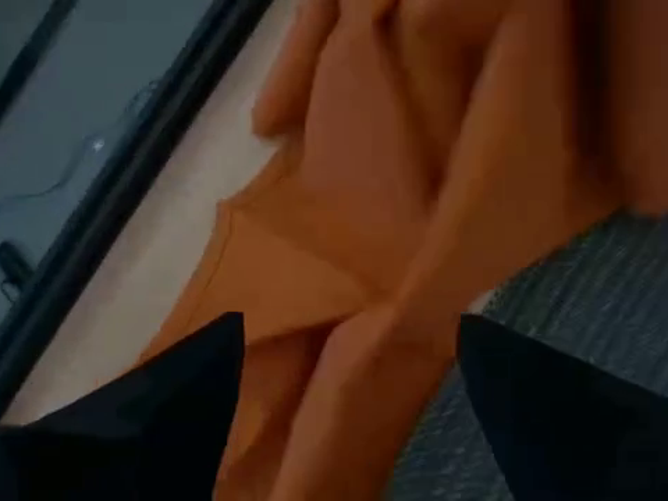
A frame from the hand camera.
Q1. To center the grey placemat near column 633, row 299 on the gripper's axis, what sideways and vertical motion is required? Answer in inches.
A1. right: 5.6, down: 1.4

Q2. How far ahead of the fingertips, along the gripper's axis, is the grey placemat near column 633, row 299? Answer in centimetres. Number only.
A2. 9.5

